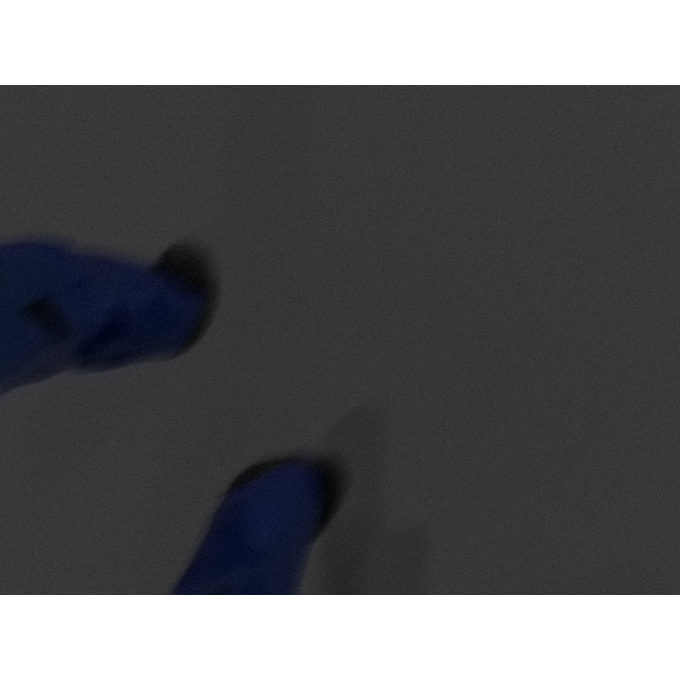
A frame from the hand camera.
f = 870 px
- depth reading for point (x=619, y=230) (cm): 14.9
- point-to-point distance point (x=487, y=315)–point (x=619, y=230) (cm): 2.9
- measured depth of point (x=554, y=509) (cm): 14.4
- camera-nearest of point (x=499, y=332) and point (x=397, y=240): point (x=499, y=332)
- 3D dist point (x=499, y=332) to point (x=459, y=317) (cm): 1.0
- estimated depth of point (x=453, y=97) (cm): 18.4
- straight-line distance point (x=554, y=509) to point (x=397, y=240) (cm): 6.9
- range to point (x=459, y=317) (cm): 16.9
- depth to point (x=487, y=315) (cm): 16.4
